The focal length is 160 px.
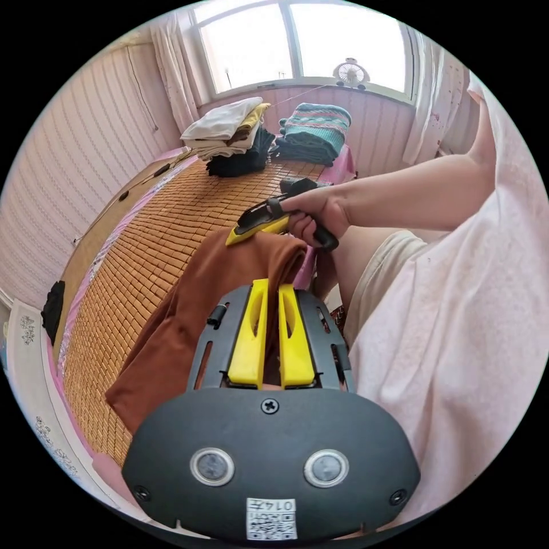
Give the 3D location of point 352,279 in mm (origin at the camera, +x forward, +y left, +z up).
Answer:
(304, -154, 1)

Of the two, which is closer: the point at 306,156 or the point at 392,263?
the point at 392,263

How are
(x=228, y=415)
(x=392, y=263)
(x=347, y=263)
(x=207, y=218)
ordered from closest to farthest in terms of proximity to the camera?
(x=228, y=415) < (x=392, y=263) < (x=347, y=263) < (x=207, y=218)

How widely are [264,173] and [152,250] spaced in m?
0.59

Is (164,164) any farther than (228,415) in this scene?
Yes

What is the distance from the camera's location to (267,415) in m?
0.04

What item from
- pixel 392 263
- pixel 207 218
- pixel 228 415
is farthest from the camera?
pixel 207 218

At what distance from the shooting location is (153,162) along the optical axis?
1206 millimetres

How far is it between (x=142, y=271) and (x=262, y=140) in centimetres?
78.9

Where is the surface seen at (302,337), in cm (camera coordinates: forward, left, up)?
(7.7, -1.3, -2.8)

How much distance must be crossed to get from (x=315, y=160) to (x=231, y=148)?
39.5 centimetres

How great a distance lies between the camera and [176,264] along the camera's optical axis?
1.552ft

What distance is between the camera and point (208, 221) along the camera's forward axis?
53.5 centimetres

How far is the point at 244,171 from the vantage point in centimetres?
65.4

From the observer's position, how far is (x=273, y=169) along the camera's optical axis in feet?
2.15

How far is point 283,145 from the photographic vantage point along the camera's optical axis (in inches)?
24.33

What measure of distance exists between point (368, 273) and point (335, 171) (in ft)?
2.14

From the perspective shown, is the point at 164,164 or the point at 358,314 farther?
the point at 164,164

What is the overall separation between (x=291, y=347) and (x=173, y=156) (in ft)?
6.14

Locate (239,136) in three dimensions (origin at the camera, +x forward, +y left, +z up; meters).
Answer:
(0.495, 0.150, 0.589)

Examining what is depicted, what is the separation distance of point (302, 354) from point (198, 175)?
1.05m

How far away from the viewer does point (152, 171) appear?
3.309ft

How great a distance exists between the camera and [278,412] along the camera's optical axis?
43 millimetres
